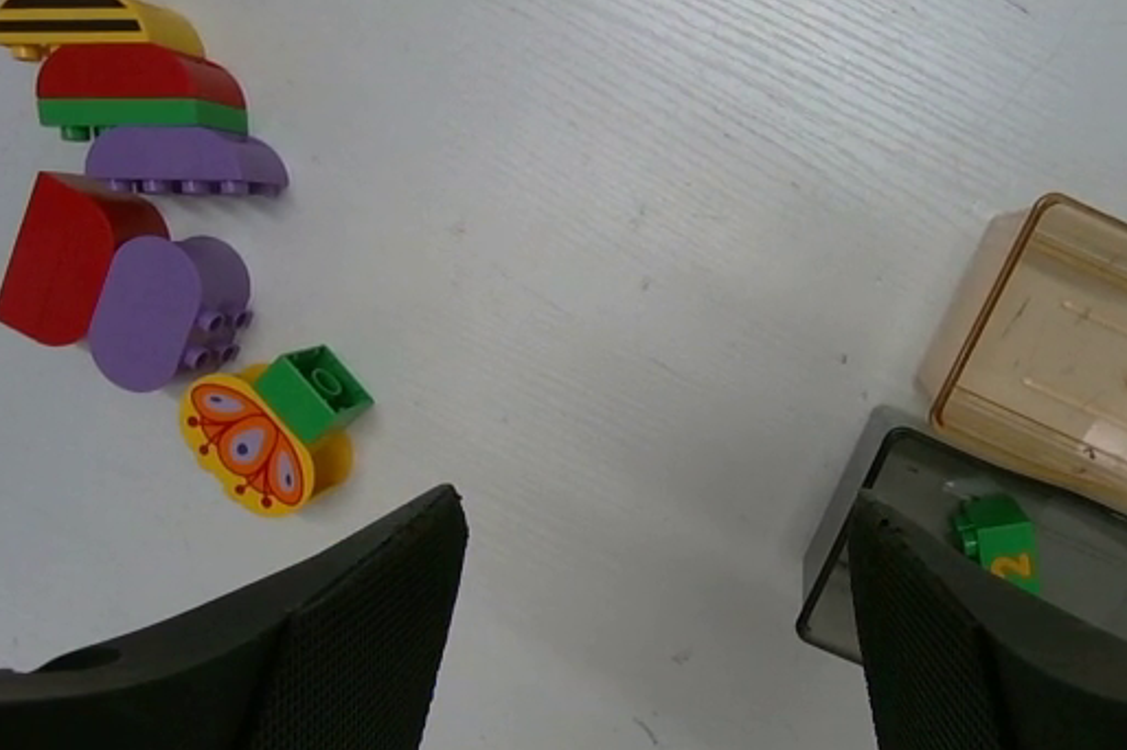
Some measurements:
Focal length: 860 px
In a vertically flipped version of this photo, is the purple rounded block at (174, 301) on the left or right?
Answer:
Left.
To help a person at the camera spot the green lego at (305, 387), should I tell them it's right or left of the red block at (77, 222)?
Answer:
Right.
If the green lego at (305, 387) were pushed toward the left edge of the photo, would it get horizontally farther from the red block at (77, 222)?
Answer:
No.
